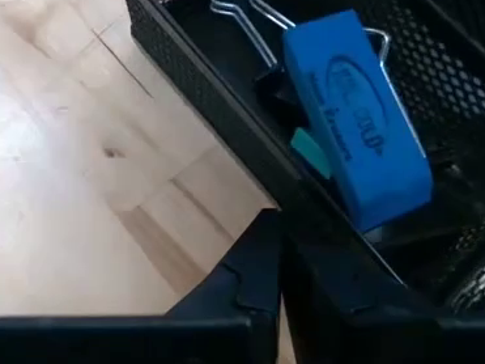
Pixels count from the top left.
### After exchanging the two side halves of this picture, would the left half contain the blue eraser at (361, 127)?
yes

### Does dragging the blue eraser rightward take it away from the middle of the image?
yes

